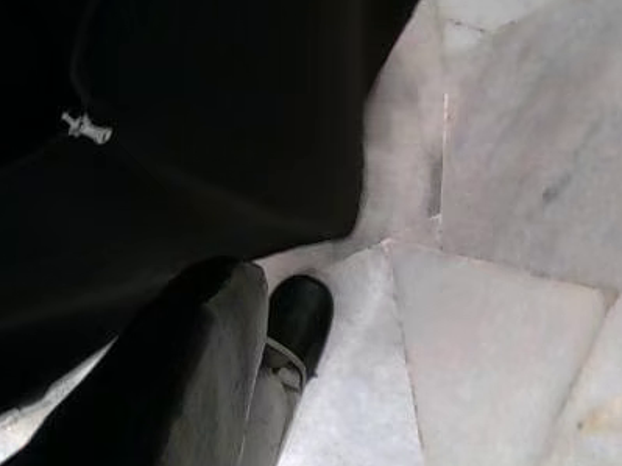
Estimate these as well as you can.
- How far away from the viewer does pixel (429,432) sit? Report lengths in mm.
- 647 millimetres
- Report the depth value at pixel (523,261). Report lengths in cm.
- 64.2 centimetres
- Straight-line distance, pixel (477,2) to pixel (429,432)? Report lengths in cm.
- 44.1 centimetres
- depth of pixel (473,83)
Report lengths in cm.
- 64.5 centimetres
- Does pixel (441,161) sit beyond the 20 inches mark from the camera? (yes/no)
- yes
